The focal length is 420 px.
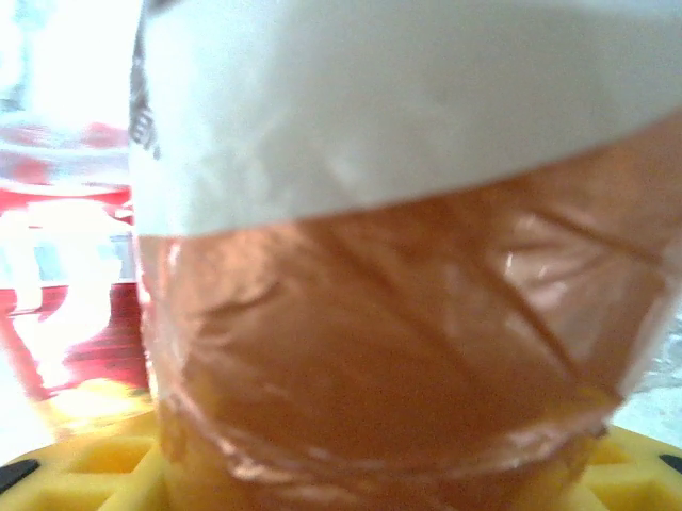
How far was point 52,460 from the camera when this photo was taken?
64 millimetres

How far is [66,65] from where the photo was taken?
0.483ft

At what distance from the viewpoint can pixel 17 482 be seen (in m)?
0.06

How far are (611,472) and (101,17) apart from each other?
0.18 m

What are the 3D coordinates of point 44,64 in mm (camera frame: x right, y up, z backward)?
(-110, 71, -152)

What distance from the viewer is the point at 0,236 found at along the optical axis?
0.19 metres

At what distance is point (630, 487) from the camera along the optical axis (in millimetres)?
57

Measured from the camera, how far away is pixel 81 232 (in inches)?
7.04

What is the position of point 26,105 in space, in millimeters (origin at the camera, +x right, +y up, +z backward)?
(-124, 59, -161)

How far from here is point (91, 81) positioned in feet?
0.47

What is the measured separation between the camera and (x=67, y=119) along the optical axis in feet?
0.50

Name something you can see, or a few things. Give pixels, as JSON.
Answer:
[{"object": "crumpled amber bottle", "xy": [385, 319]}]
